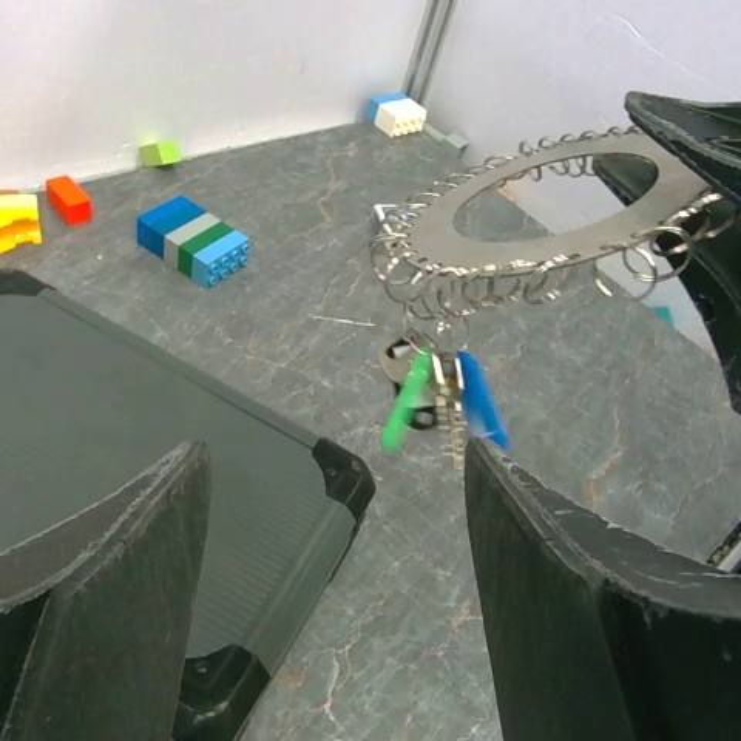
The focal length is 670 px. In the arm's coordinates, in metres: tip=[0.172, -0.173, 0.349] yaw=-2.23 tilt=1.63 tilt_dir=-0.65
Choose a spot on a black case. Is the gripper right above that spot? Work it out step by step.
Black case: at (8, 405)
Spot straight below the gripper: below the picture
Offset right in the picture ~ -0.160 m
Offset up in the picture ~ 0.182 m
Picture right, in the arm's axes = (cos(yaw), sin(yaw)) = (cos(-2.23), sin(-2.23)) = (-0.612, -0.790)
Picture up, in the arm's axes = (-sin(yaw), cos(yaw)) = (0.790, -0.612)
Move = offset right * picture right + offset up * picture up = -0.160 * (-0.612, -0.790) + 0.182 * (0.790, -0.612) = (0.242, 0.015) m
Target = tip + move = (0.172, -0.173) + (0.242, 0.015) = (0.414, -0.158) m
Distance to move = sqrt(0.242**2 + 0.015**2) = 0.242 m
Lined up (within 0.02 m)? 0.242 >= 0.02, so no
